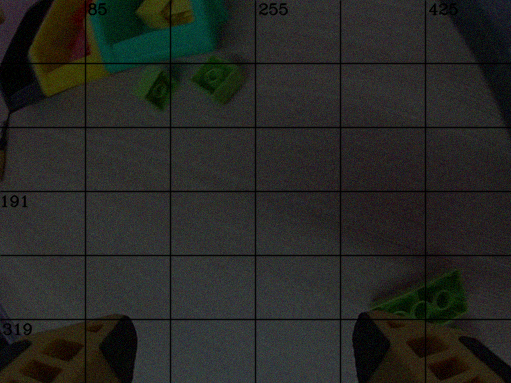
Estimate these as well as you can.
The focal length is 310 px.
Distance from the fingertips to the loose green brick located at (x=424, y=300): 13.2 centimeters.
